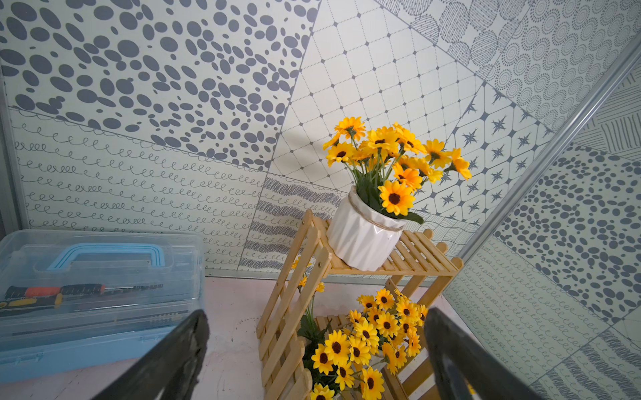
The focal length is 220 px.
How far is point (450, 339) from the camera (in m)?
0.077
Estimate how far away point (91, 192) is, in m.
0.402
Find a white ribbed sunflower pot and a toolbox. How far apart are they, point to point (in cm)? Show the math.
White ribbed sunflower pot: pixel (364, 234), depth ~ 27.7 cm
Toolbox: pixel (98, 292), depth ~ 32.8 cm
Difference across the image ~ 38.7 cm
Depth difference = 32.8 - 27.7 = 5.1 cm
Straight-line distance = sqrt(difference across the image**2 + depth difference**2) = sqrt(38.7**2 + 5.1**2) = 39.0 cm
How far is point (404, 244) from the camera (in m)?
0.417
